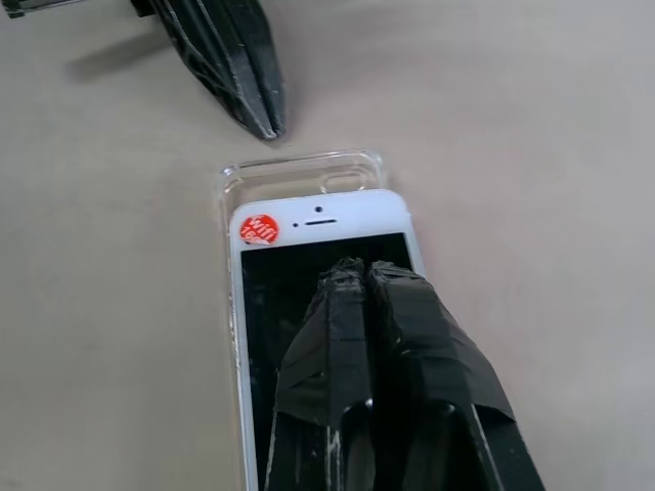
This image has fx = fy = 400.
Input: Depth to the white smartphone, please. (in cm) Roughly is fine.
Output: 12 centimetres
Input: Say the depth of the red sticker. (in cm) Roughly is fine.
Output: 12 centimetres
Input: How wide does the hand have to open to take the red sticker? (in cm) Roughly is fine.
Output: 1 centimetre
